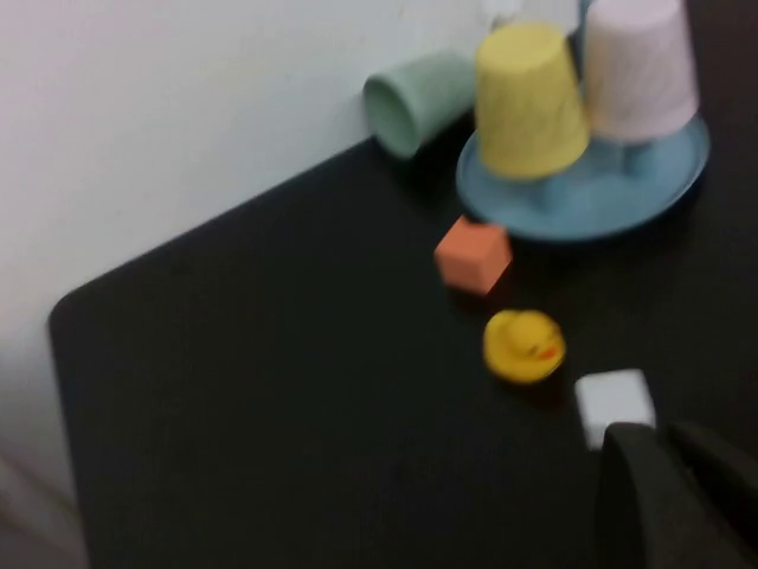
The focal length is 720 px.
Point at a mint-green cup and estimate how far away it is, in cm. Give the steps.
Position in the image: (417, 100)
Edges: (408, 62), (435, 136)
Span in pixels = sqrt((435 - 408)^2 + (136 - 62)^2) = 79 px
Actual span ≈ 7.3 cm
Distance = focal length * actual span / span in pixels = 720 * 7.3 / 79 = 66.5 cm
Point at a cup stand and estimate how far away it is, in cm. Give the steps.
Position in the image: (663, 191)
Edges: (457, 194), (703, 174)
Span in pixels = sqrt((703 - 457)^2 + (194 - 174)^2) = 247 px
Actual span ≈ 19.6 cm
Distance = focal length * actual span / span in pixels = 720 * 19.6 / 247 = 57.1 cm
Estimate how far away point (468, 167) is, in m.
0.66
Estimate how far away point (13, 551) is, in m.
0.85
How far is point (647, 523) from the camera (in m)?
0.09
